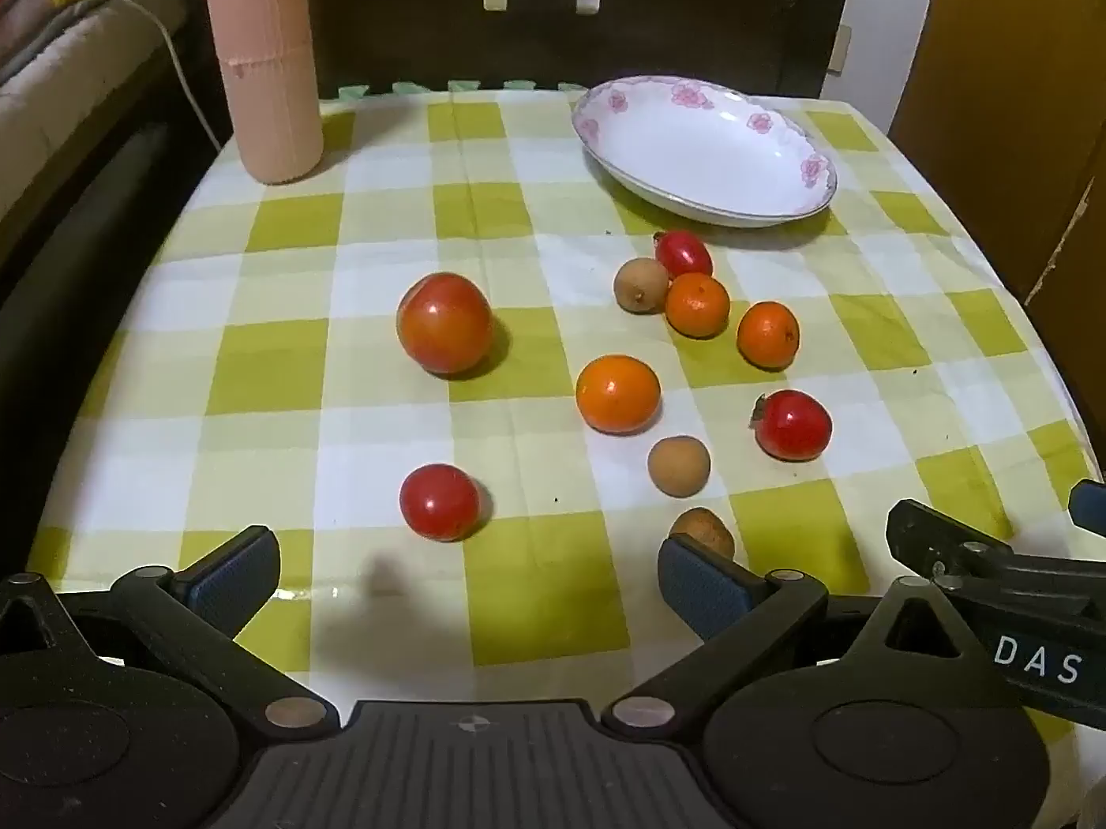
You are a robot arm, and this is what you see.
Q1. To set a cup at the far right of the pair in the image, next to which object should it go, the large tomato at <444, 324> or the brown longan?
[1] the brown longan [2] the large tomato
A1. 1

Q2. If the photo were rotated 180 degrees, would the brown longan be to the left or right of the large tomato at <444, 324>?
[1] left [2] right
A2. 1

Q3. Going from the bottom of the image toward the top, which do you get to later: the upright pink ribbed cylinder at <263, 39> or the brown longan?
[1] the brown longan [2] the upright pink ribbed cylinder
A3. 2

